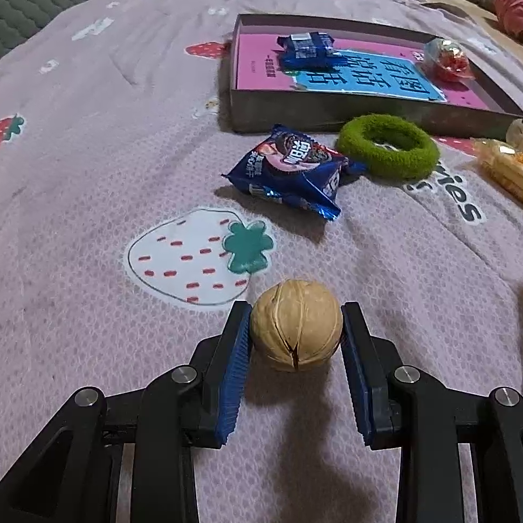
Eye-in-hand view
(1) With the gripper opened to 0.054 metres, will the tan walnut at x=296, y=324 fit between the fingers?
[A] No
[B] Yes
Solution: [B] Yes
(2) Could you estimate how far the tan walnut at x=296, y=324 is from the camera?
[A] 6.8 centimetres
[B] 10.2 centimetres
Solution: [B] 10.2 centimetres
